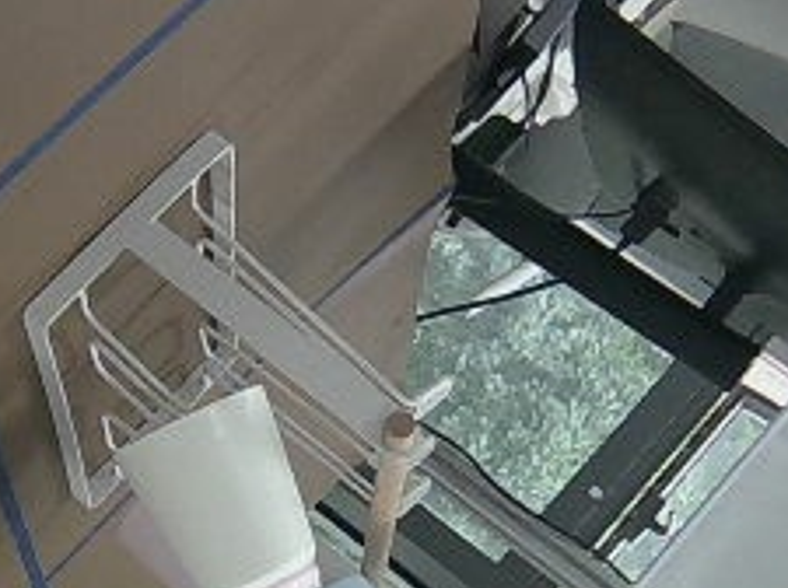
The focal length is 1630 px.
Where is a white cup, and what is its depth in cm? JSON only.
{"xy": [215, 481], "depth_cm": 71.2}
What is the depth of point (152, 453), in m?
0.715
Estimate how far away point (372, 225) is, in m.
1.065
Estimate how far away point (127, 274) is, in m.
0.806
